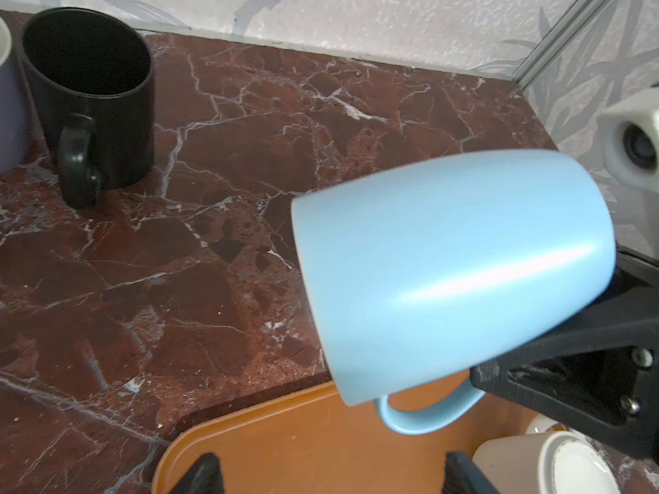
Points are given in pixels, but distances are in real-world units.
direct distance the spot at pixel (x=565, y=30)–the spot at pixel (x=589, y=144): 0.204 m
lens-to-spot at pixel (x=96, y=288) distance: 0.284 m
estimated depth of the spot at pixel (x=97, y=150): 0.283 m
